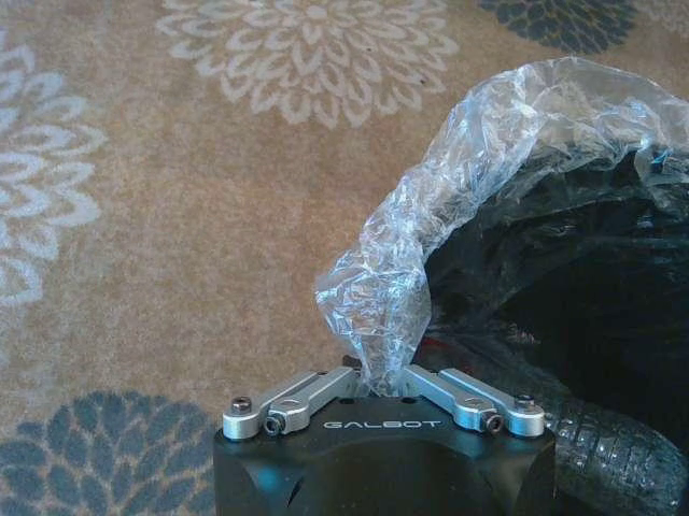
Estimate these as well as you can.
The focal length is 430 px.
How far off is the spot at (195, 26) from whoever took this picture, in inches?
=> 23.2in
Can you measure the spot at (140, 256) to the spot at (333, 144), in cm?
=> 27.2cm
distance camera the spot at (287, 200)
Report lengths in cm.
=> 51.0cm
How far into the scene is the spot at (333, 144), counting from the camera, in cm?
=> 55.5cm
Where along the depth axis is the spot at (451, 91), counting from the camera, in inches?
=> 25.1in
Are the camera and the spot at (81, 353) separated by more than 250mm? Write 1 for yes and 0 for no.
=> 1
